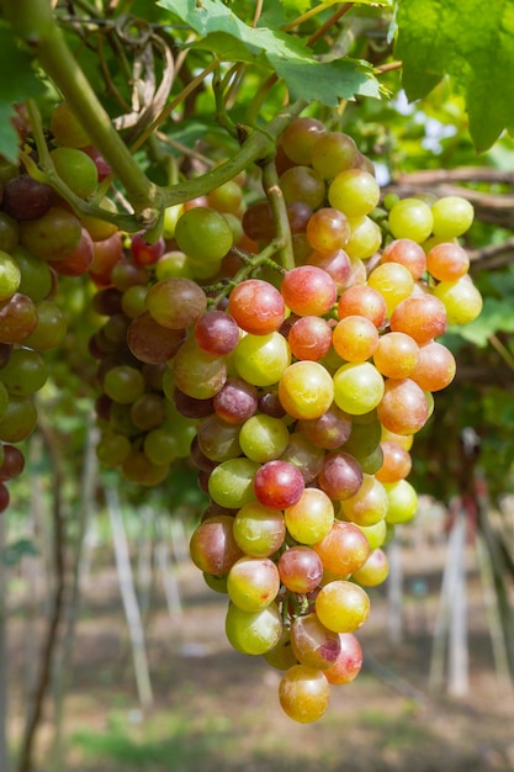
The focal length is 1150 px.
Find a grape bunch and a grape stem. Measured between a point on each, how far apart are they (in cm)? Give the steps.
Grape bunch: at (314, 405), depth: about 40.3 cm
Grape stem: at (279, 213), depth: about 43.4 cm
Gap across the image: about 7.3 cm
Depth gap = 43.4 - 40.3 = 3.1 cm
Distance = sqrt(gap across the image^2 + depth gap^2) = sqrt(7.3^2 + 3.1^2) = 7.9 cm
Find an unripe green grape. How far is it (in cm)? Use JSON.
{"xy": [197, 371], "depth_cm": 41.3}
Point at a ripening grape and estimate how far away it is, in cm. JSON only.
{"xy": [176, 302], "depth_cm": 40.9}
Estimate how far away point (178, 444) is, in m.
0.524
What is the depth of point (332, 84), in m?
0.433
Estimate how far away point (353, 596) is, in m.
0.401
